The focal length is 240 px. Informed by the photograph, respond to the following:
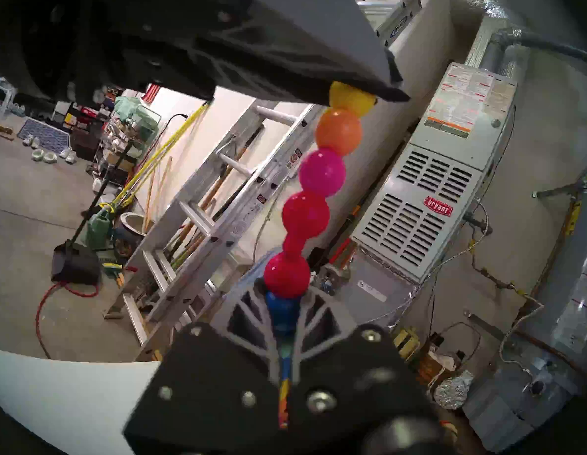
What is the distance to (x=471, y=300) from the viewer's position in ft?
4.519

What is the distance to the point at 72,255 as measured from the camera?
1.207 meters

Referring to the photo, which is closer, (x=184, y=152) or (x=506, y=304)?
(x=506, y=304)

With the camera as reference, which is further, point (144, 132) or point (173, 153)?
point (144, 132)

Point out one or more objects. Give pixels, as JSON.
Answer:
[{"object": "pop beads", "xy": [315, 215]}]

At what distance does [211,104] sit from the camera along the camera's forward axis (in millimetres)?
1914

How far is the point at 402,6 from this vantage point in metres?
1.005

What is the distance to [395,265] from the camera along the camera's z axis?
0.991m

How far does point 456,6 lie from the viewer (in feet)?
4.051

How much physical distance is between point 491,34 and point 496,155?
872mm

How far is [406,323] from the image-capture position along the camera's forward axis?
1.499m

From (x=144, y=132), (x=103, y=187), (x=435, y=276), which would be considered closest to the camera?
(x=103, y=187)

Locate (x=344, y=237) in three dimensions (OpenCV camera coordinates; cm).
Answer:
(33.7, 6.5, 157.4)

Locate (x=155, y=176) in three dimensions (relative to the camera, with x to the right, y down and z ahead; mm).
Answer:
(-1293, -473, 2115)

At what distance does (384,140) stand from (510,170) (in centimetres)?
88.6

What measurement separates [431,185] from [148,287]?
1.491m

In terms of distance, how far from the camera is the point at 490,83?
893 mm

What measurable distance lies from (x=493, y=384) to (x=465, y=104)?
4.144 ft
